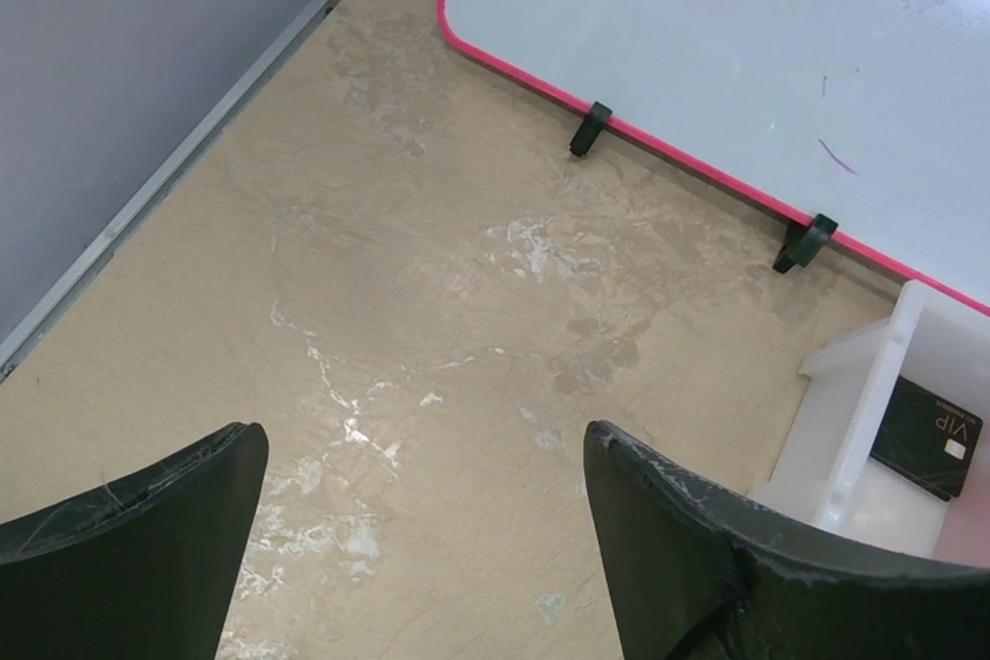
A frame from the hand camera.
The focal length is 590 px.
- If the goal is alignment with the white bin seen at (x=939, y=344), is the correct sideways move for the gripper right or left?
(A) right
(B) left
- (A)
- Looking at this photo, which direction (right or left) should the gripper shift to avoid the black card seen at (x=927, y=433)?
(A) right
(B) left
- (B)
